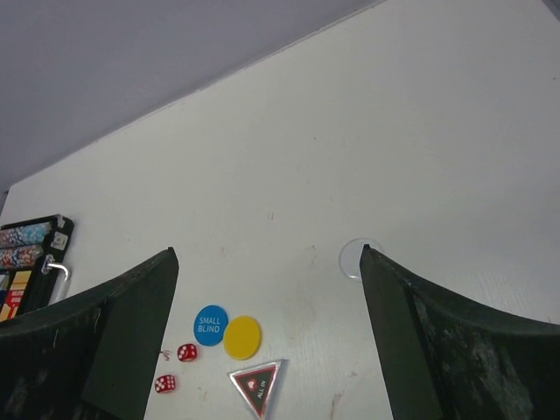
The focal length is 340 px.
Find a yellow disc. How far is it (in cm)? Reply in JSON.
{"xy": [241, 336], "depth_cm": 40.7}
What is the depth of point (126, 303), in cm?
10.0
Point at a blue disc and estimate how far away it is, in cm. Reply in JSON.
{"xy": [211, 323], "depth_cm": 43.3}
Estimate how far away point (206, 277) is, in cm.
47.1
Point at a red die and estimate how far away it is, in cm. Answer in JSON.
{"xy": [187, 352], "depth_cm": 42.5}
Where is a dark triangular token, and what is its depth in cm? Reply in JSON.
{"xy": [255, 382], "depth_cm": 37.3}
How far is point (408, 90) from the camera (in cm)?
45.5
